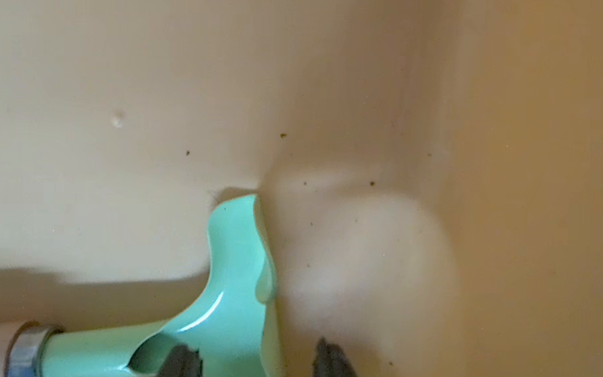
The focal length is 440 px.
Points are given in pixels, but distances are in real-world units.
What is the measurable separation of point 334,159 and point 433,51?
38 millimetres

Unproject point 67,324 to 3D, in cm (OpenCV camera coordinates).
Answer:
(-7.6, 4.1, 14.2)

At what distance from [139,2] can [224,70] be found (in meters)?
0.031

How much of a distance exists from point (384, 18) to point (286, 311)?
83 millimetres

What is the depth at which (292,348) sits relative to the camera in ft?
0.459

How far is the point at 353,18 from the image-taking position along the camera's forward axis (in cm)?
11.7

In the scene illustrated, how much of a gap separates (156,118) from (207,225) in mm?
33

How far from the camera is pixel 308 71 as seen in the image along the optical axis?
0.397 ft

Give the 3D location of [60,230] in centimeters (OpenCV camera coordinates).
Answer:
(-7.6, 1.2, 13.4)

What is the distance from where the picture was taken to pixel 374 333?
138mm

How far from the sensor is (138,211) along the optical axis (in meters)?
0.132

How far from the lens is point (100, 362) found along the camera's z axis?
0.424 ft

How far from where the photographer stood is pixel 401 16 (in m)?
0.116

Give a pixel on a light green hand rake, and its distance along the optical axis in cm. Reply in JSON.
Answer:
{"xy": [236, 333], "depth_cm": 12.9}

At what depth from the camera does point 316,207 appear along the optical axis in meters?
0.132
